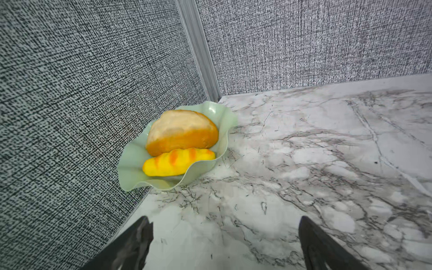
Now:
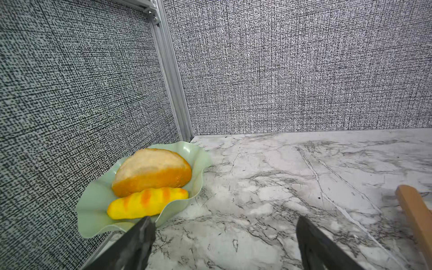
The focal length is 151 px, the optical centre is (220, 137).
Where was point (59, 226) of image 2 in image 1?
[109, 179]
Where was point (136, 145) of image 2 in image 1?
[164, 108]
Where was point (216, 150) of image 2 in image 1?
[244, 110]
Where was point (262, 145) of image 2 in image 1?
[301, 101]
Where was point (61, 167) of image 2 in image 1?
[100, 129]
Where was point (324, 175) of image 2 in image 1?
[386, 134]
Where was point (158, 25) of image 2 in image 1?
out of view
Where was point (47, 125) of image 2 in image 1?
[80, 91]
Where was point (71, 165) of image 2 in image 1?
[109, 128]
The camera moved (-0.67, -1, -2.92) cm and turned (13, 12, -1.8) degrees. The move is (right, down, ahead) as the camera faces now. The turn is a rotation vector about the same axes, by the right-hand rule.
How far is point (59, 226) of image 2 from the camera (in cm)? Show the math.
Same point in image 1: (109, 179)
Lens distortion: small, but non-square pixels can throw off triangulation
Depth by eye ≈ 24.2 cm
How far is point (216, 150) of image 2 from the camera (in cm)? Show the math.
Same point in image 1: (244, 110)
Lens distortion: small
Without the rotation = (244, 110) rotated by (-13, -12, 1.8) degrees = (212, 145)
Disparity in y = 145 - 150 = -5 px, too small to triangulate
Depth by eye ≈ 42.8 cm
